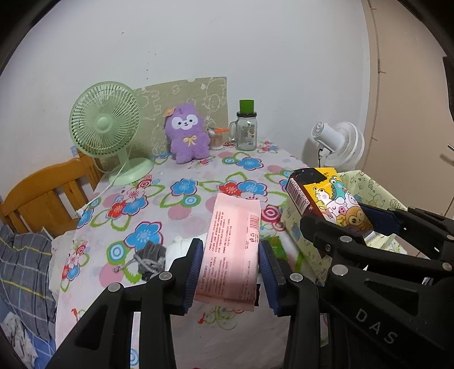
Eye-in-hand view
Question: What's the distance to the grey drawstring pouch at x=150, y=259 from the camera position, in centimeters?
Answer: About 22.8 centimeters from the camera.

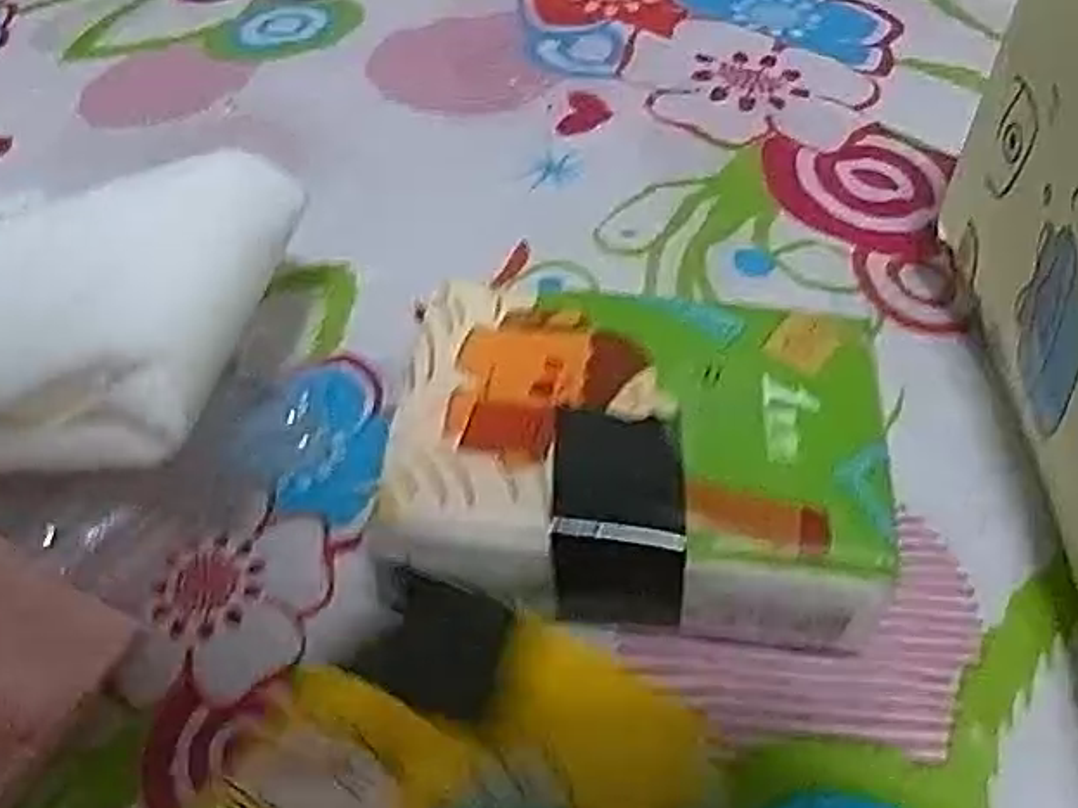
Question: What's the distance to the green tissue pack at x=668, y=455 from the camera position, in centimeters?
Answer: About 14.3 centimeters from the camera.

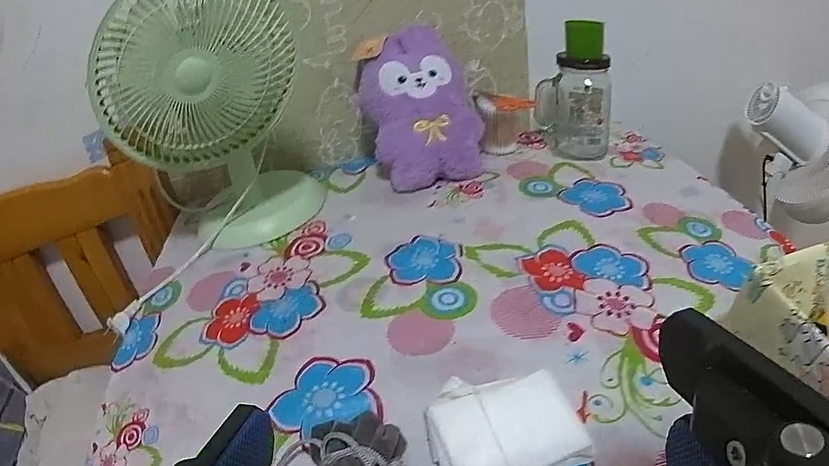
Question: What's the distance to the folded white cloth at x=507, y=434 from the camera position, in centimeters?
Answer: About 26.8 centimeters from the camera.

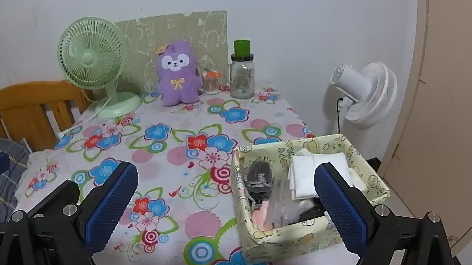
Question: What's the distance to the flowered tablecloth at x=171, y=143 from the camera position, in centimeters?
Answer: About 50.2 centimeters from the camera.

